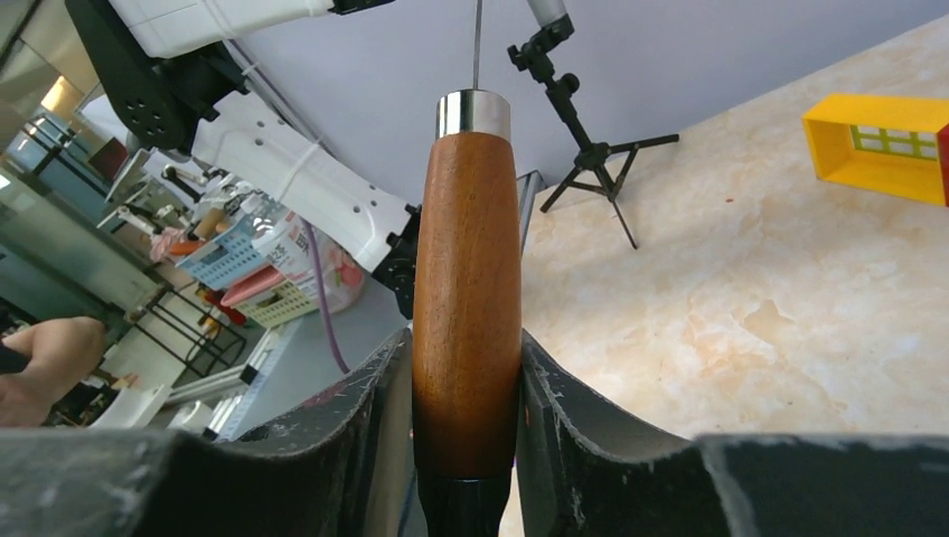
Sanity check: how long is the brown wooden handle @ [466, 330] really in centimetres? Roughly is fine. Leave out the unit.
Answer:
8
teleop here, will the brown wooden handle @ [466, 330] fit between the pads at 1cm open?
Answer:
no
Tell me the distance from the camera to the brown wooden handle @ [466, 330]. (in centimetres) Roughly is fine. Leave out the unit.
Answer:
11
